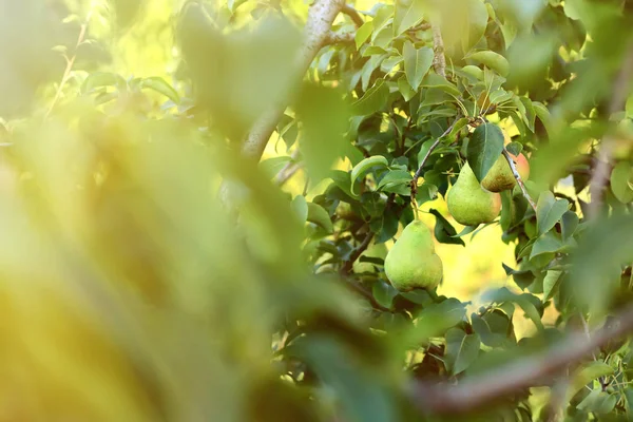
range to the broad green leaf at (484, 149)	1.15 meters
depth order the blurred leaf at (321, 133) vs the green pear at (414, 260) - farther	the green pear
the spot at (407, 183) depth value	1.29 meters
